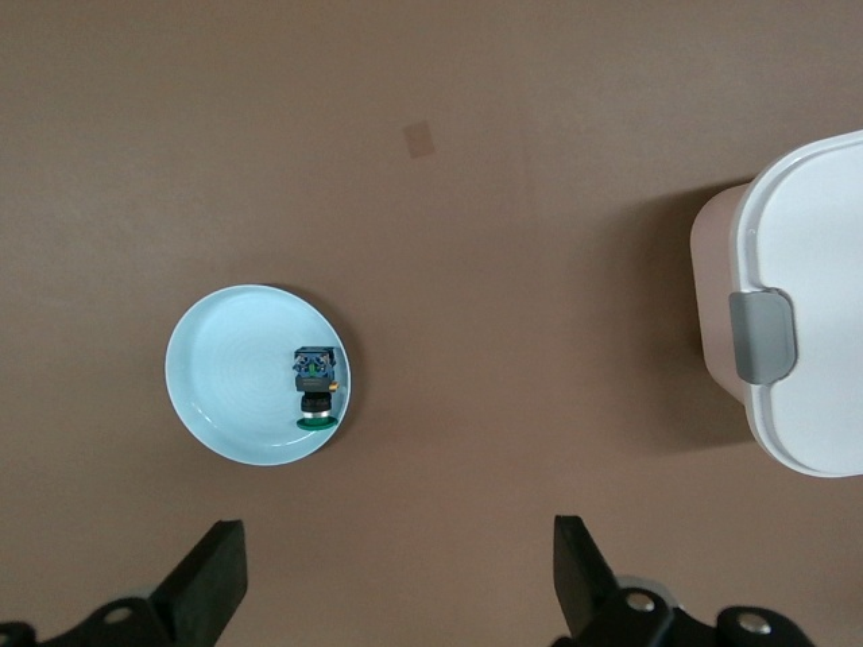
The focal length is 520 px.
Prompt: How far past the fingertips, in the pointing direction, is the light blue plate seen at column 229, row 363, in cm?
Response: 36.1 cm

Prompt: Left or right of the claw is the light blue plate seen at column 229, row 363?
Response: Left

